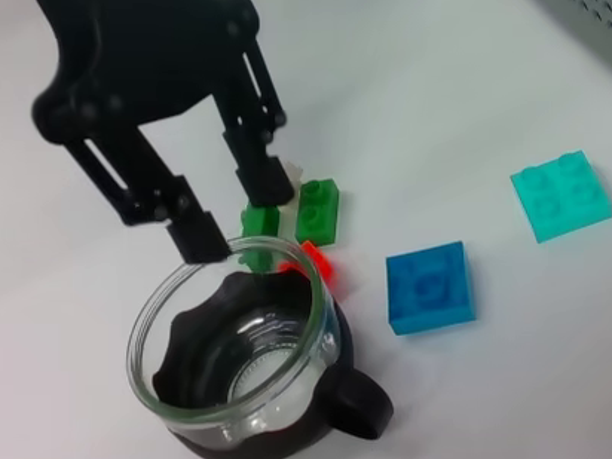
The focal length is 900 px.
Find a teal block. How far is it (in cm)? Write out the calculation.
Location: (562, 195)
Endpoints: (525, 208), (599, 182)
Size in pixels = sqrt((599 - 525)^2 + (208 - 182)^2) = 78 px
Actual size ≈ 3.1 cm
Depth = focal length * actual size / size in pixels = 900 * 3.1 / 78 = 35.8 cm
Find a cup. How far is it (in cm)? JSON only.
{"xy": [242, 340], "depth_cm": 36.2}
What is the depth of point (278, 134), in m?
0.468
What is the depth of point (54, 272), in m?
0.450
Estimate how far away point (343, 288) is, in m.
0.379
